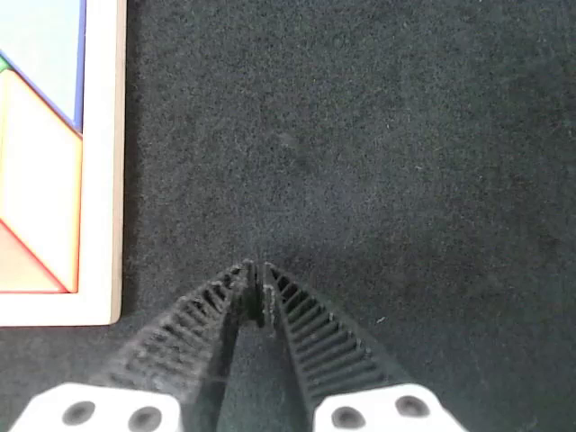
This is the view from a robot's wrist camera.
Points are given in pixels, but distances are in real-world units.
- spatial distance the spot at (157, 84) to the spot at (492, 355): 6.4 inches
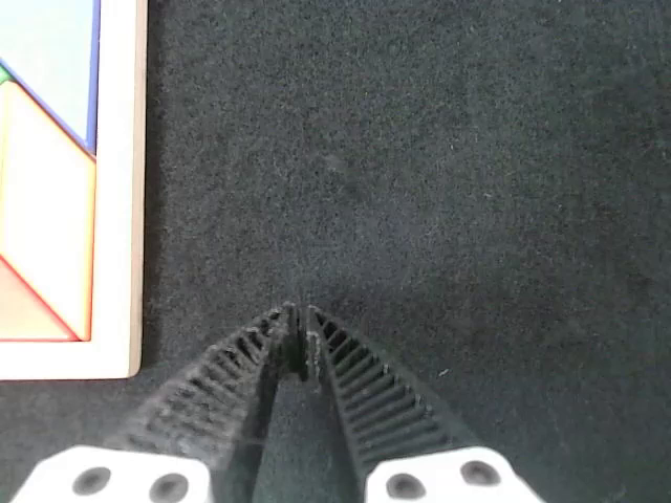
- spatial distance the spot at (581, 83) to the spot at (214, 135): 4.8 inches
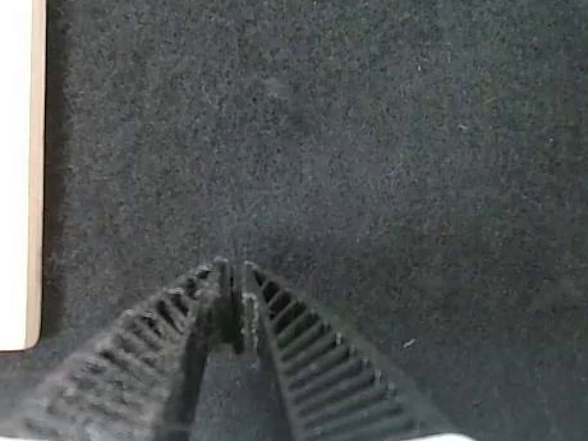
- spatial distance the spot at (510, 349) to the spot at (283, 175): 3.0 inches
